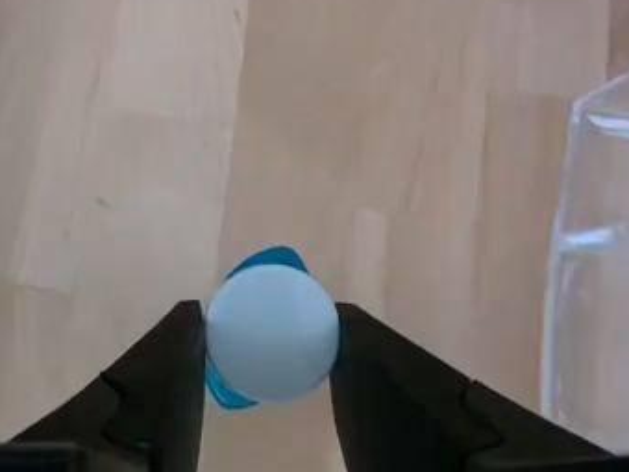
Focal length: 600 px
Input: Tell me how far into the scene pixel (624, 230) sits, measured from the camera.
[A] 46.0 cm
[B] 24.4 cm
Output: [B] 24.4 cm
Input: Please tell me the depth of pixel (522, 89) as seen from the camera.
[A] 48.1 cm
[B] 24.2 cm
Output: [B] 24.2 cm
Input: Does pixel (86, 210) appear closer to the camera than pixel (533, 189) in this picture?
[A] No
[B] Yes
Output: [B] Yes
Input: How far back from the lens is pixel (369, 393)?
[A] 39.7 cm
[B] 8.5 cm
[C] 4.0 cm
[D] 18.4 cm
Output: [B] 8.5 cm
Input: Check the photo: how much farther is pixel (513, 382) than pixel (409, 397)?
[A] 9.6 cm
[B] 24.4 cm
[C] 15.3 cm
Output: [C] 15.3 cm
